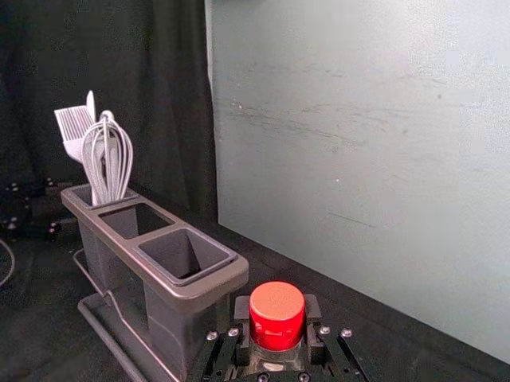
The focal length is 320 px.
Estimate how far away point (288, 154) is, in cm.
82.7
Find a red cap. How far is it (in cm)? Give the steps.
Position in the image: (277, 313)
Edges: (277, 281), (277, 352)
Size in the image = 352 − 281 = 71 px
Physical size ≈ 3.1 cm
Distance = focal length × physical size / size in the image = 320 × 3.1 / 71 = 14.0 cm
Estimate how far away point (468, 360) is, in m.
0.339
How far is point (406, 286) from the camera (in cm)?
71.0
